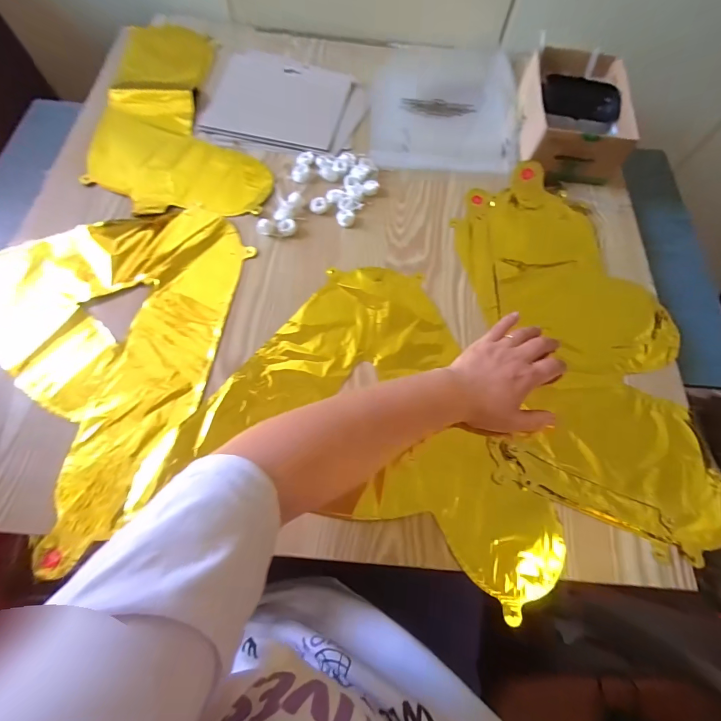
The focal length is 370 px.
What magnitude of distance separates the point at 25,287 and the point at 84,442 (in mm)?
225

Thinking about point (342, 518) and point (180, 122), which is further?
point (180, 122)

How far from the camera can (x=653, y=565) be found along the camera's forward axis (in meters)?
0.342

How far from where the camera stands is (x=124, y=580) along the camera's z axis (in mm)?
165

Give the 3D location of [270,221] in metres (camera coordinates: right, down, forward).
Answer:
(-0.114, -0.176, 0.468)

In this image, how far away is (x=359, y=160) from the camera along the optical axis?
1.722 ft

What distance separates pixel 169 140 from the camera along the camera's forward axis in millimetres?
544

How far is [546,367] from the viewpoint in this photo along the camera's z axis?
368 mm

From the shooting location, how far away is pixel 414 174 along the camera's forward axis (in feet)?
1.752

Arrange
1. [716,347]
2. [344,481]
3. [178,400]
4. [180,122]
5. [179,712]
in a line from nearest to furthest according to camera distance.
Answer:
1. [179,712]
2. [344,481]
3. [178,400]
4. [716,347]
5. [180,122]

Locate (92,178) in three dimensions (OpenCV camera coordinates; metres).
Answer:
(-0.366, -0.248, 0.504)

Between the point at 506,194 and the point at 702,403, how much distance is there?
0.497 metres

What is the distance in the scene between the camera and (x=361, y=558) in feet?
1.099

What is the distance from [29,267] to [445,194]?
53.9 centimetres

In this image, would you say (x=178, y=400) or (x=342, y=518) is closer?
(x=342, y=518)

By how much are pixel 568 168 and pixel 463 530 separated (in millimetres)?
491

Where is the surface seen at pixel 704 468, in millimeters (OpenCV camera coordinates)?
(351, 110, 377)

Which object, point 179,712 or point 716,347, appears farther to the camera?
point 716,347

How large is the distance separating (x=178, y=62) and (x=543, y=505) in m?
0.831

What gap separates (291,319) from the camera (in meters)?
0.430

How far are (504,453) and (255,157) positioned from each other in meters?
0.520

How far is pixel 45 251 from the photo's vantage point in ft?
1.418

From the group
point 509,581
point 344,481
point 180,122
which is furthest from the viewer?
point 180,122
